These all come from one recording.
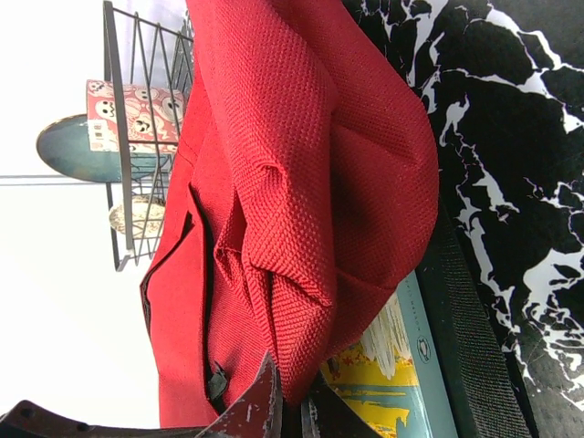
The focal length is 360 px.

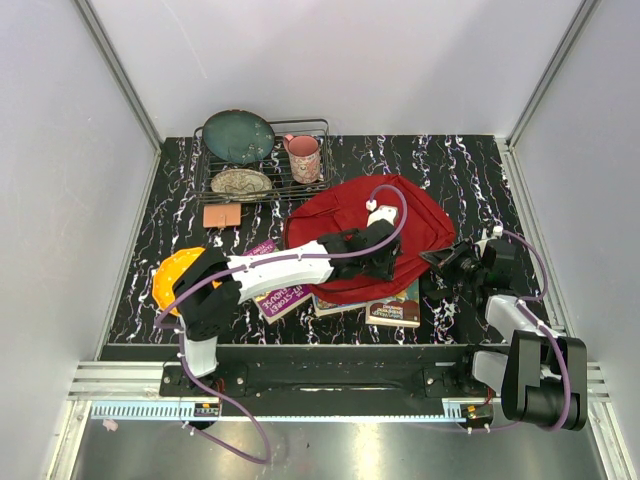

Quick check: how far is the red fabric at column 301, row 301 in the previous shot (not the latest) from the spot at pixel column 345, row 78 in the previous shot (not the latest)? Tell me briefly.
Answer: About 2.8 in, straight-line.
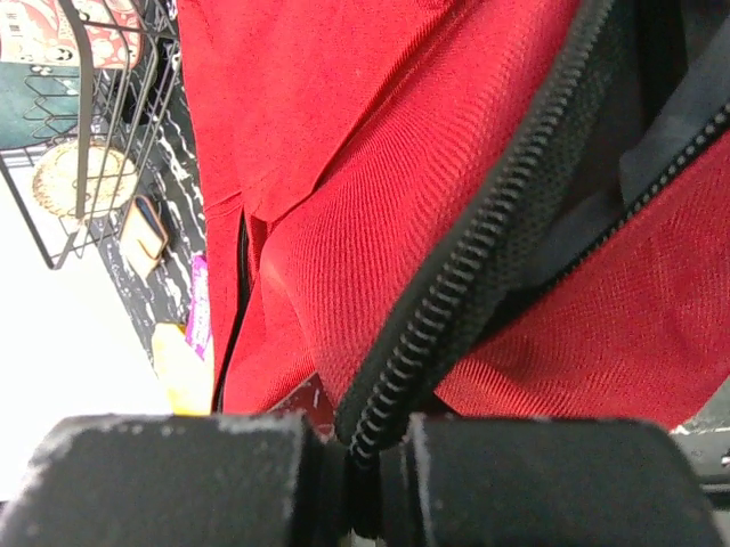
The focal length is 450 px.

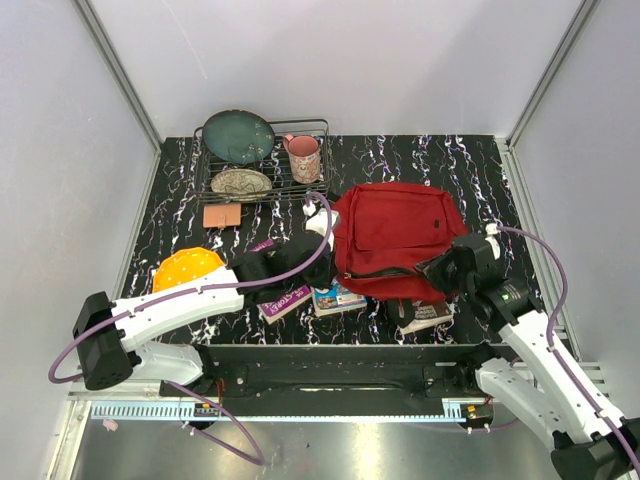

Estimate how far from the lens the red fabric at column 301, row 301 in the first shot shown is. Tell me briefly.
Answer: Depth: 3.3 in.
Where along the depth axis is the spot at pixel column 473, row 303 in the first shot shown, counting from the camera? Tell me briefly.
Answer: The depth is 5.2 in.
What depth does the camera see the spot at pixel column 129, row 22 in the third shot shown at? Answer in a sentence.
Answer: The spot at pixel column 129, row 22 in the third shot shown sits about 16.5 in away.
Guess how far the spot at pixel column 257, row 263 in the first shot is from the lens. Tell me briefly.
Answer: Somewhere near 3.5 in.
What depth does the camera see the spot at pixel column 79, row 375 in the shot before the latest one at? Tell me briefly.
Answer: I'd estimate 29.3 in.
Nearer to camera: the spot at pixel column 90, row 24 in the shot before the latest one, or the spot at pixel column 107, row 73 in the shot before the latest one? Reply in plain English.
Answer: Should be the spot at pixel column 90, row 24 in the shot before the latest one.
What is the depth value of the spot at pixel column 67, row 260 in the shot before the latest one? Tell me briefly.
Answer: About 31.4 in.
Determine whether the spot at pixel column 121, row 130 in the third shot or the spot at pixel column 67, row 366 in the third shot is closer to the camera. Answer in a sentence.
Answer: It's the spot at pixel column 121, row 130 in the third shot.
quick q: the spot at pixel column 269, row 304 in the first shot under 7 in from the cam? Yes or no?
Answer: Yes
